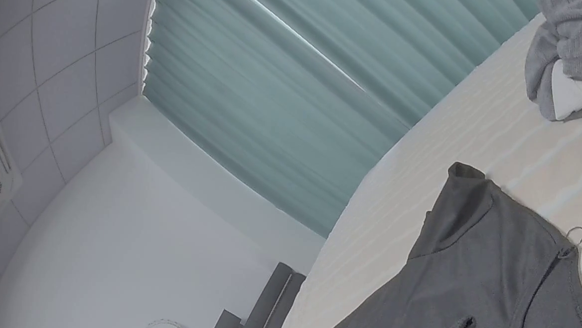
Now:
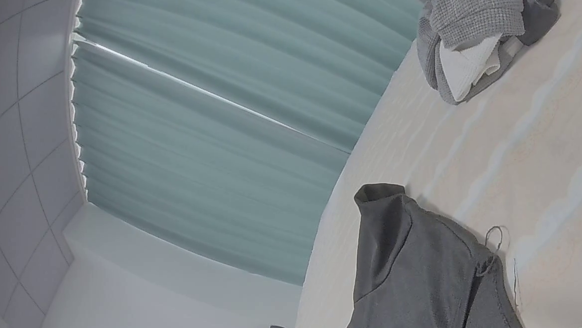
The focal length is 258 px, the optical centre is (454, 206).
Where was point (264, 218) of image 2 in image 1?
[307, 162]
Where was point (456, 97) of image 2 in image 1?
[557, 116]
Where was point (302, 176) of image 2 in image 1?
[355, 134]
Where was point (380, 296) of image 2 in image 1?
[441, 259]
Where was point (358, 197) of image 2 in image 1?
[451, 171]
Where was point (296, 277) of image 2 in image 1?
[320, 227]
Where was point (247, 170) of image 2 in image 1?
[306, 113]
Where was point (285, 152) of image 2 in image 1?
[347, 107]
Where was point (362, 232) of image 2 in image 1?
[440, 201]
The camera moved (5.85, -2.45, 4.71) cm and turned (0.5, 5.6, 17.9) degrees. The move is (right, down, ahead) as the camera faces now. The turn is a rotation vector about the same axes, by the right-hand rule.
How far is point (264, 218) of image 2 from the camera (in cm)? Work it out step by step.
Match in image 1: (307, 162)
Lens distortion: too large to triangulate
Estimated depth ≈ 176.4 cm
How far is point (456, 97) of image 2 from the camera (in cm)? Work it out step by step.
Match in image 1: (557, 116)
Lens distortion: too large to triangulate
Estimated depth ≈ 27.0 cm
